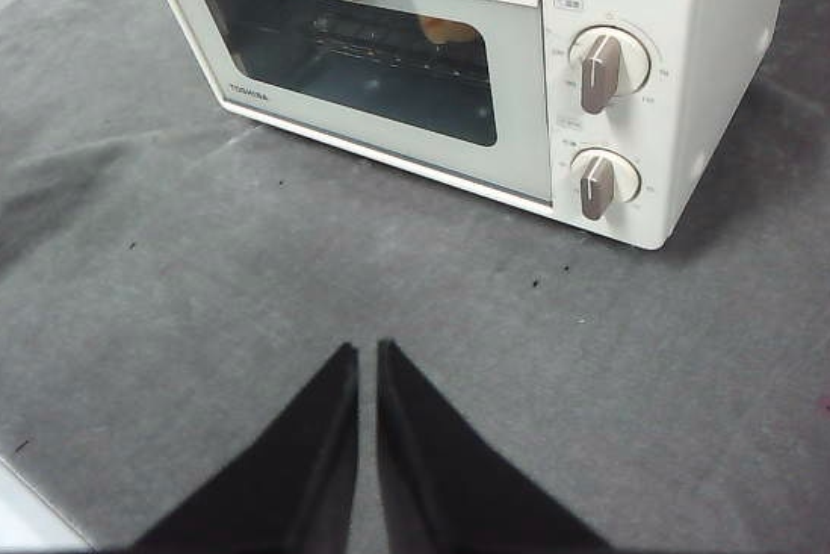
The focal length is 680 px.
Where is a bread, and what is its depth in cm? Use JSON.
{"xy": [443, 31], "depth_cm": 37.0}
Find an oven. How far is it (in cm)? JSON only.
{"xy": [473, 8], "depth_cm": 33.9}
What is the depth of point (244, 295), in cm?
46.5
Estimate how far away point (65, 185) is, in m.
0.591
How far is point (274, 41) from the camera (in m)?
0.498
